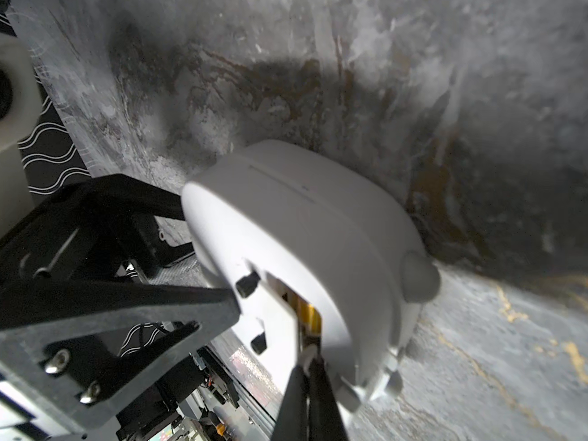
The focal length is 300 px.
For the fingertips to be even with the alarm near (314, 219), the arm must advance 0.010 meters.
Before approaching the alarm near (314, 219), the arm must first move 0.000 meters right and 0.050 meters up.
